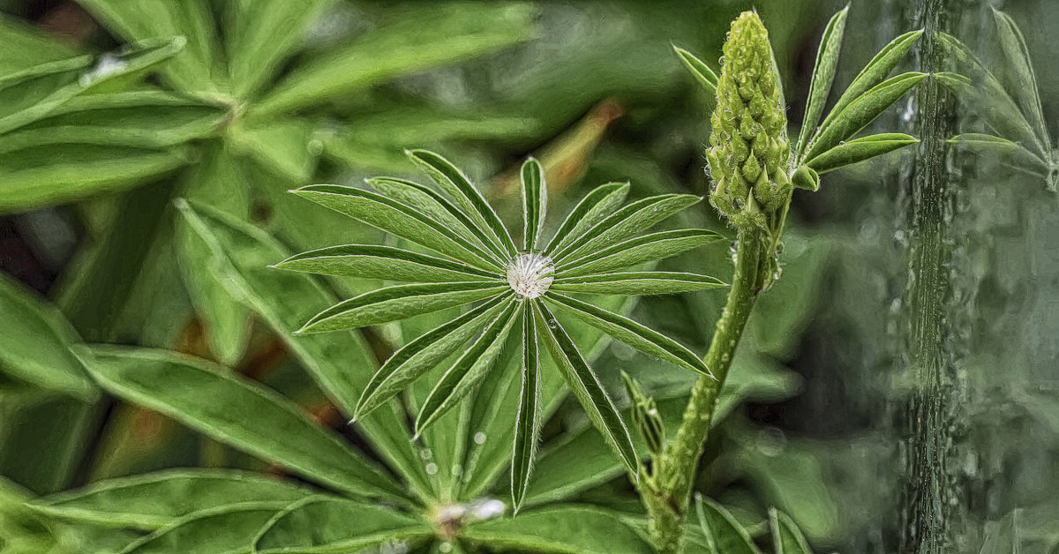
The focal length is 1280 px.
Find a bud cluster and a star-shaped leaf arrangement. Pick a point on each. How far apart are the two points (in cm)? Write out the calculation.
Bud cluster: pixel (748, 131), depth: about 23.1 cm
Star-shaped leaf arrangement: pixel (502, 288), depth: about 25.4 cm
Gap across the image: about 5.3 cm
Depth gap = 25.4 - 23.1 = 2.3 cm
Total distance = sqrt(gap across the image^2 + depth gap^2) = sqrt(5.3^2 + 2.3^2) = 5.8 cm
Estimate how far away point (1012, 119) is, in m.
0.26
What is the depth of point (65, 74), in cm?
34.9
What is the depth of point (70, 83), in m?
0.35
